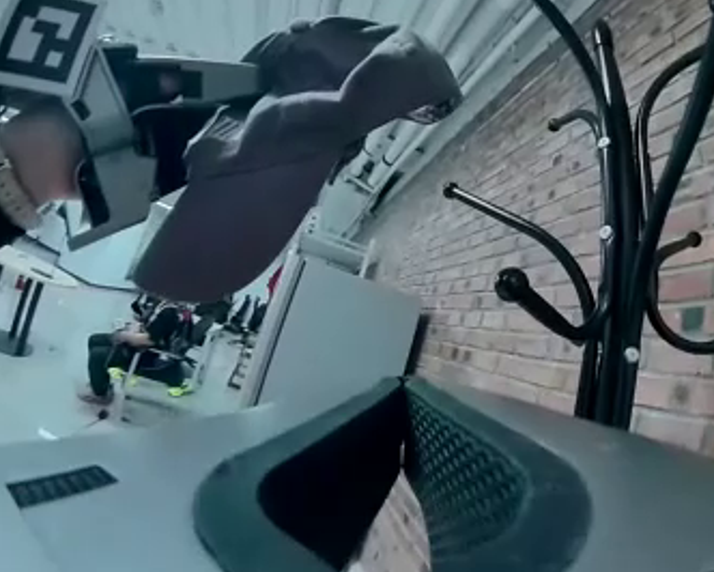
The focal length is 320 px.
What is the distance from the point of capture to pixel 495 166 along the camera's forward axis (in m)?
1.109

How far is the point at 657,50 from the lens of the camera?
432mm

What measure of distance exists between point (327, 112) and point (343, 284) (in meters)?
1.044

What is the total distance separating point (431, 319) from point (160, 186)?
1182 millimetres

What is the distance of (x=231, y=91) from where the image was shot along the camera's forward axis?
7.82 inches

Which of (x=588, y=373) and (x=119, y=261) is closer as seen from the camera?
(x=588, y=373)

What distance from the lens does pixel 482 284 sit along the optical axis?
0.995 meters

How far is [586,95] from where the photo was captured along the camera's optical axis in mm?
672

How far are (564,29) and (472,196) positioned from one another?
213 mm

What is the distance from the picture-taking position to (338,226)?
3.368m

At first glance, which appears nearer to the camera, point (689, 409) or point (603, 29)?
point (603, 29)

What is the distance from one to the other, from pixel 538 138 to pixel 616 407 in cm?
96.1

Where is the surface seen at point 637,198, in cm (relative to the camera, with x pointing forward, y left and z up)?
(21.2, -24.1, 6.5)

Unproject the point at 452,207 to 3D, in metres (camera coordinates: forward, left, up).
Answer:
(1.418, -0.438, 0.354)

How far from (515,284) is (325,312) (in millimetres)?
1028

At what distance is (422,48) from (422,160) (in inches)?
84.05

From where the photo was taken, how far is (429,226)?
5.376ft

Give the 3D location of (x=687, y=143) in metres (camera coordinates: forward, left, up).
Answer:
(0.119, -0.192, 0.074)

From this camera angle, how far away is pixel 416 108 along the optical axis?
0.613ft

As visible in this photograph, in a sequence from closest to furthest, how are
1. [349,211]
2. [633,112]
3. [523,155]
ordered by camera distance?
1. [633,112]
2. [523,155]
3. [349,211]

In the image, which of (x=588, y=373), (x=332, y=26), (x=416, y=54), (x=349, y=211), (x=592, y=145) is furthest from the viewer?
(x=349, y=211)

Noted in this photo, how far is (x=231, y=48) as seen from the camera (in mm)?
1955

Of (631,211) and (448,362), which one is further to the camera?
(448,362)
